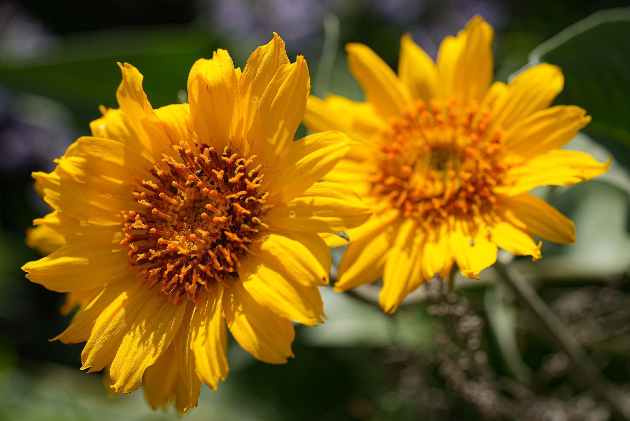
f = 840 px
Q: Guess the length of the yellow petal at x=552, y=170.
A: 1.0 inches
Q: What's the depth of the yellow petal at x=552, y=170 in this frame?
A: 7.2 inches
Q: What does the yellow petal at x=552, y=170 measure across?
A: 0.3 inches
